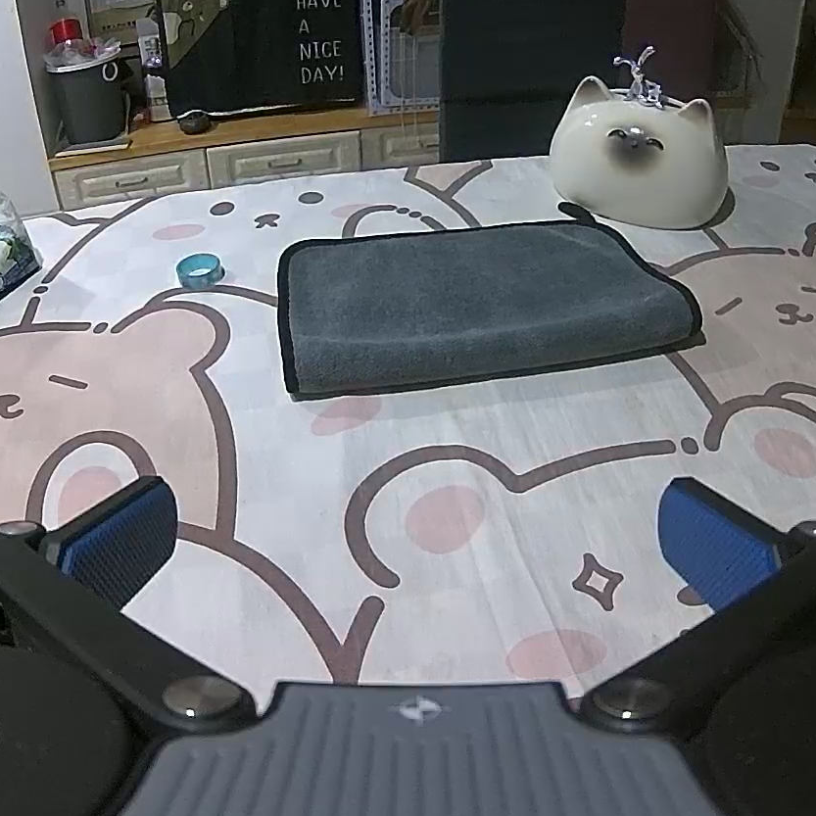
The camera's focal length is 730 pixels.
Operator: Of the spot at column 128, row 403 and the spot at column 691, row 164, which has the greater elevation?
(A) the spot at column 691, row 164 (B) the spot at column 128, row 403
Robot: A
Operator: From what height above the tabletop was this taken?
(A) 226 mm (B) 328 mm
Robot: B
